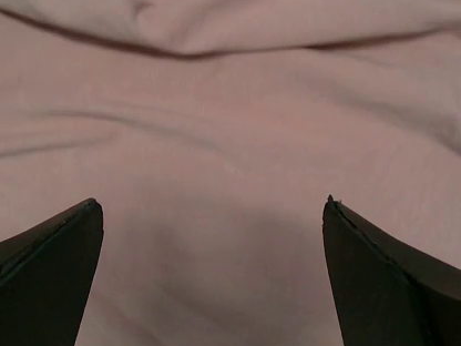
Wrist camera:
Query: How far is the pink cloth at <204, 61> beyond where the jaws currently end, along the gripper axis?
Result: 9.7 cm
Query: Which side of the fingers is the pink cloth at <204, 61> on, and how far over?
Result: left 0.8 cm
